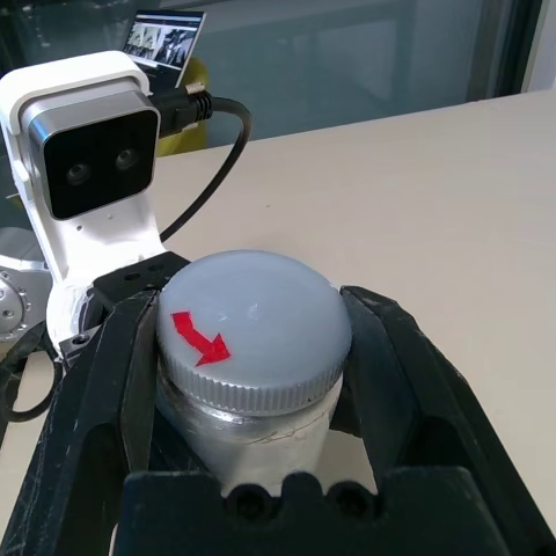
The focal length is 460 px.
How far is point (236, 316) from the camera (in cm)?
11.3
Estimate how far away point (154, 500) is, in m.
0.060
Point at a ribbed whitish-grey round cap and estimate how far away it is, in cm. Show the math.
Position in the image: (256, 335)
Edge pixels: (158, 333), (350, 333)
Apparent size = 350 - 158 = 192 px
Actual size ≈ 4.8 cm
Distance from the camera = focal length × actual size / apparent size = 460 × 4.8 / 192 = 11.5 cm
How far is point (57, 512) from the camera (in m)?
0.064
